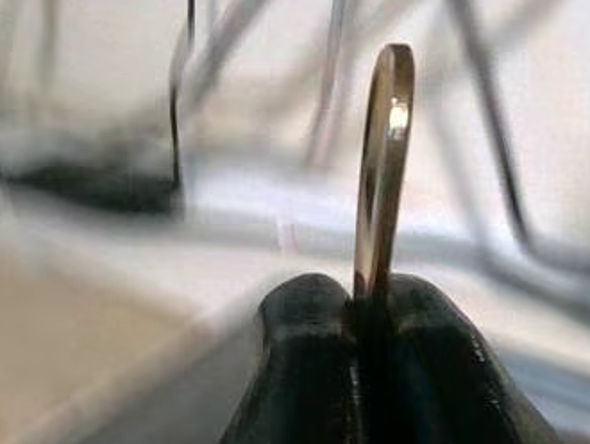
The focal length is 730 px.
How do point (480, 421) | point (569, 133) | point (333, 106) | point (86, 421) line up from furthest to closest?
point (333, 106) → point (569, 133) → point (86, 421) → point (480, 421)

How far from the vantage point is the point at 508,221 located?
42.8 cm

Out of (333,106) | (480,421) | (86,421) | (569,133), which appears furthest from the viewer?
(333,106)

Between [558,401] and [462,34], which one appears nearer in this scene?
[558,401]

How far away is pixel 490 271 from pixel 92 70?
1.150 ft

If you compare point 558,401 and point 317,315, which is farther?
point 558,401

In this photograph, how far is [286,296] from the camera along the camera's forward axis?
0.294 ft

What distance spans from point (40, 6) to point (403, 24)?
328mm

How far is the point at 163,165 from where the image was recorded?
0.548 metres

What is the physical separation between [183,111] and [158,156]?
0.041 meters

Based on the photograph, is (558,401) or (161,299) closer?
(558,401)

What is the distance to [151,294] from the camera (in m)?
0.435

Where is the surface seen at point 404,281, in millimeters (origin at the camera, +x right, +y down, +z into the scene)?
(14, 8, 91)

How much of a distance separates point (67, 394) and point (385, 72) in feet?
0.977

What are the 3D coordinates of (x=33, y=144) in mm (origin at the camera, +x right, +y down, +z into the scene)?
(-234, -69, 645)

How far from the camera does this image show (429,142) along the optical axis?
441mm

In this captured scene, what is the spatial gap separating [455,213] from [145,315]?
0.646 ft

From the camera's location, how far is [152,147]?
1.820 ft

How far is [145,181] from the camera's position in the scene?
53.5 centimetres

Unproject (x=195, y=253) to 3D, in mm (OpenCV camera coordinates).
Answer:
(-68, 21, 488)

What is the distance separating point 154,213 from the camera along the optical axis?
52.5 centimetres

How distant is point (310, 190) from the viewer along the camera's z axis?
0.498 metres
